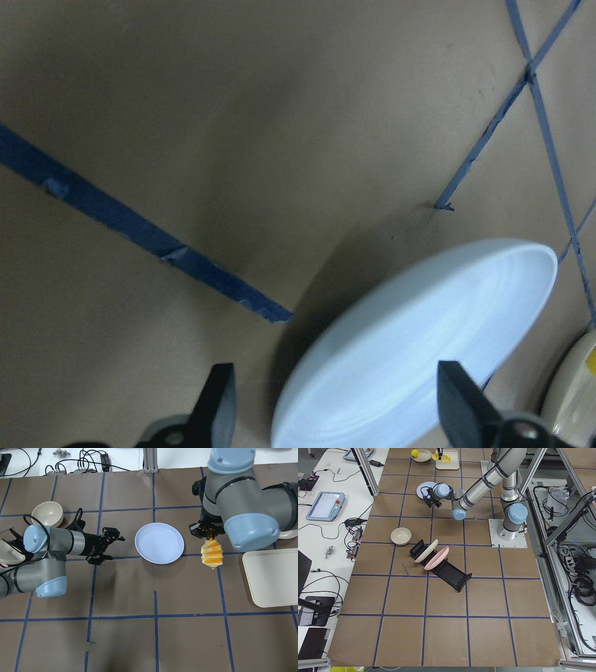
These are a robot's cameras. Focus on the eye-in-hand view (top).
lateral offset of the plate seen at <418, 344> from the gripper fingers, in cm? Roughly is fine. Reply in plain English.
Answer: The lateral move that lines the hand up with the plate seen at <418, 344> is 7 cm to the right.
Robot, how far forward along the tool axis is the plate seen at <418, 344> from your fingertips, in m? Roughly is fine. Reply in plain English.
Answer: Moving straight along its axis, the tool tip reaches the level of the plate seen at <418, 344> after 0.14 m.
